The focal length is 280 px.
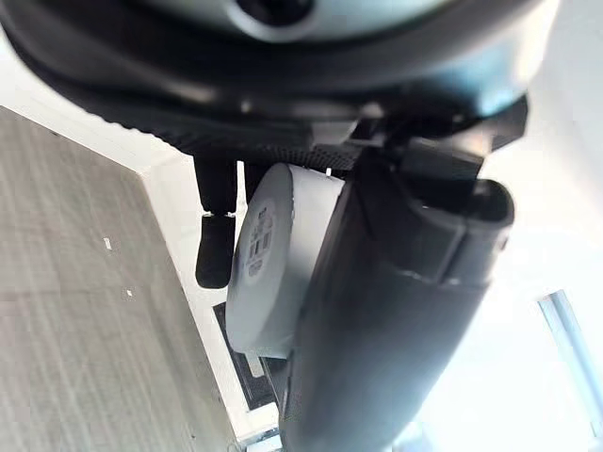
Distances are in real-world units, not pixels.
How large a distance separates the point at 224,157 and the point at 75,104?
7.3cm

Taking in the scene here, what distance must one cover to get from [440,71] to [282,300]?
6.6 centimetres

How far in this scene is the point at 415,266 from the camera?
52mm

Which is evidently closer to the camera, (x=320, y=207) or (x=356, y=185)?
(x=356, y=185)

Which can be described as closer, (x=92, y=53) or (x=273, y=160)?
(x=92, y=53)

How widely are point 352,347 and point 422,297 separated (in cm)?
1.9

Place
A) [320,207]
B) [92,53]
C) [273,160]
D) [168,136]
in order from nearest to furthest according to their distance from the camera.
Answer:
1. [92,53]
2. [168,136]
3. [320,207]
4. [273,160]

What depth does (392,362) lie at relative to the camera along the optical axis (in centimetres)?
6.1

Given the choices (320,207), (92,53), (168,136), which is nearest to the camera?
(92,53)

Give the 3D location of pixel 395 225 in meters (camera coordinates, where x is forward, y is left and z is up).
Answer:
(0.052, -0.015, 0.002)

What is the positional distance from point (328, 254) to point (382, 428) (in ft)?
0.14

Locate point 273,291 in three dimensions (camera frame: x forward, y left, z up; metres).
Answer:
(0.086, 0.012, -0.016)

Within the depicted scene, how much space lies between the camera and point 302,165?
11.4 centimetres

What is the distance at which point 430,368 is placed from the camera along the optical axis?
0.06m

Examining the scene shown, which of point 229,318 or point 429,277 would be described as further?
point 229,318

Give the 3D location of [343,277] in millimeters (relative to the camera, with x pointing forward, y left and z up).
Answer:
(60, -6, -8)

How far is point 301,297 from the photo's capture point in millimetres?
84

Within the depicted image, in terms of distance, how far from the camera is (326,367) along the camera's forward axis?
66mm

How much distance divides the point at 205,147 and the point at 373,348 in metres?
0.07

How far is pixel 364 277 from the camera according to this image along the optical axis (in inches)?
2.21

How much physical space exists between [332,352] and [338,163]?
2.80 inches

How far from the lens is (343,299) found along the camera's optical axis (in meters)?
0.06

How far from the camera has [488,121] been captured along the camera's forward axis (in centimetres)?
5.3
